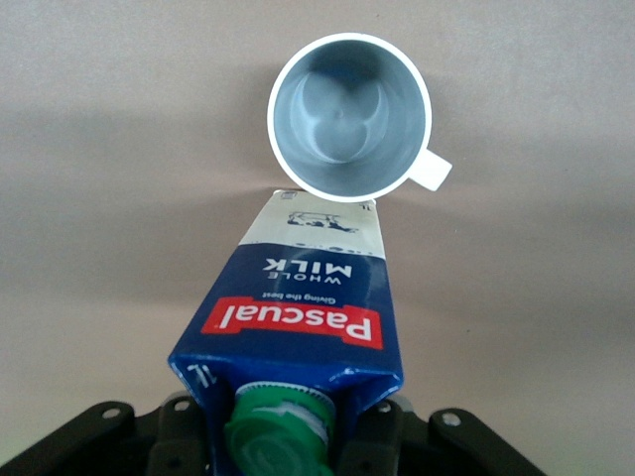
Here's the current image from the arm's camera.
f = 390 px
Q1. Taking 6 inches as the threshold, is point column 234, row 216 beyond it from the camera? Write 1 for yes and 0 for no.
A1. 1

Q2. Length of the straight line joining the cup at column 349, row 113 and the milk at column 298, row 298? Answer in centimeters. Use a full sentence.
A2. The distance separating the cup at column 349, row 113 and the milk at column 298, row 298 is roughly 17.7 centimeters.

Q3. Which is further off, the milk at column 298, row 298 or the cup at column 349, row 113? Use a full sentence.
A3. Of the milk at column 298, row 298 and the cup at column 349, row 113, the one with the larger depth is the cup.

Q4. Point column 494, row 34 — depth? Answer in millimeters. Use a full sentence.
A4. Along the camera's viewing axis, point column 494, row 34 is 257 millimeters out.

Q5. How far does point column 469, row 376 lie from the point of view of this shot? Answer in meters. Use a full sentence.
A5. Seen from the camera, point column 469, row 376 lies at a depth of 0.357 meters.

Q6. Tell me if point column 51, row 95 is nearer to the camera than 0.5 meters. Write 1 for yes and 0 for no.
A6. 1

